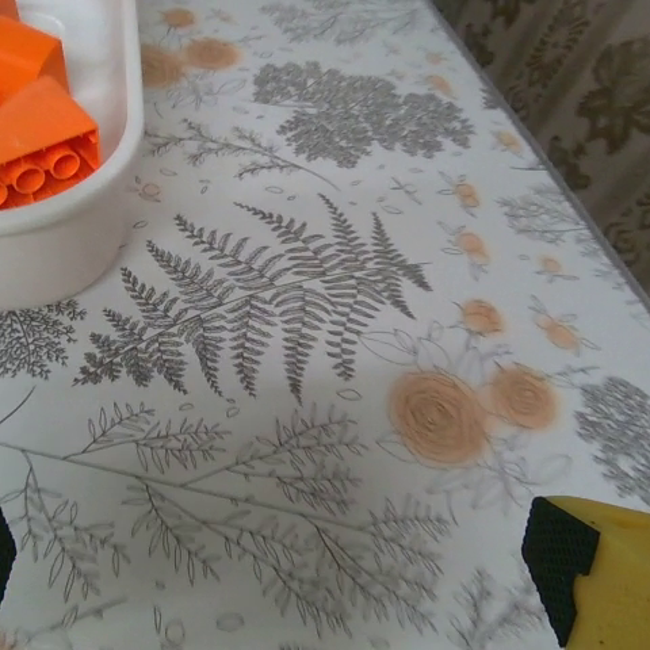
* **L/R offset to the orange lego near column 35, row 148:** 9 cm left
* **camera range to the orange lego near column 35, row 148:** 20 cm
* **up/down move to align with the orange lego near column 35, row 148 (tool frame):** 5 cm up
